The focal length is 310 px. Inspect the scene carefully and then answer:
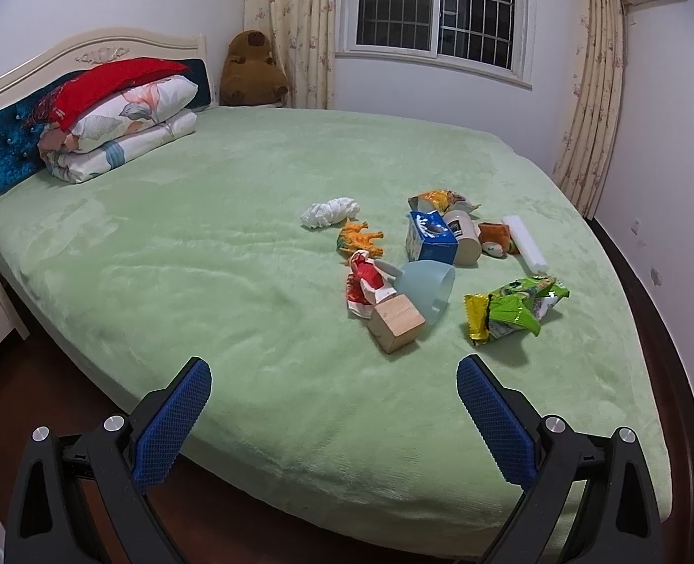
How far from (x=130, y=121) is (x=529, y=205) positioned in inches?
51.50

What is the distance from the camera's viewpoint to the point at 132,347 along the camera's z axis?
0.856 feet

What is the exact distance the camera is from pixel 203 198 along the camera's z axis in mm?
535

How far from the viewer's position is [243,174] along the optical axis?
0.661 meters

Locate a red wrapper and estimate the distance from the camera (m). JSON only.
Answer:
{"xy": [364, 284], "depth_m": 0.283}

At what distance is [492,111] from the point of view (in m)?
1.843

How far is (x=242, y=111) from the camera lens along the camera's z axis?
1.570 metres

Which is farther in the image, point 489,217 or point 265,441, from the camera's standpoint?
point 489,217

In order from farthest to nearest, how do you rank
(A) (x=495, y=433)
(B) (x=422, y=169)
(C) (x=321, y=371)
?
1. (B) (x=422, y=169)
2. (C) (x=321, y=371)
3. (A) (x=495, y=433)

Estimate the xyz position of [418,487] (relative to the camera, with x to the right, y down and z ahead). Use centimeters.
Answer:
(5.5, 15.2, 18.5)

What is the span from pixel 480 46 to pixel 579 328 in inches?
100.89

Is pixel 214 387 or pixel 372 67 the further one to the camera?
pixel 372 67

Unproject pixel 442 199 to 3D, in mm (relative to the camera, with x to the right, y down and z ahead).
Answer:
(155, -133, 466)

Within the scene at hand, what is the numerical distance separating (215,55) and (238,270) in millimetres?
2351

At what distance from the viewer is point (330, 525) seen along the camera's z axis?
273 millimetres

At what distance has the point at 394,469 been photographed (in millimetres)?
193

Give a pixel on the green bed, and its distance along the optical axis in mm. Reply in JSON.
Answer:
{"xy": [234, 232], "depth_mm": 426}

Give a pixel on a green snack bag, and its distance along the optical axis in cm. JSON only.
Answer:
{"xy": [514, 309], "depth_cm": 24.2}

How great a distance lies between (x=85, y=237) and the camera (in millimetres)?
409

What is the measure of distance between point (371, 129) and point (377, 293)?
3.543 feet

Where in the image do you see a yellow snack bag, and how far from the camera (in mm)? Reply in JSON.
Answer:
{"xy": [440, 200], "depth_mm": 462}
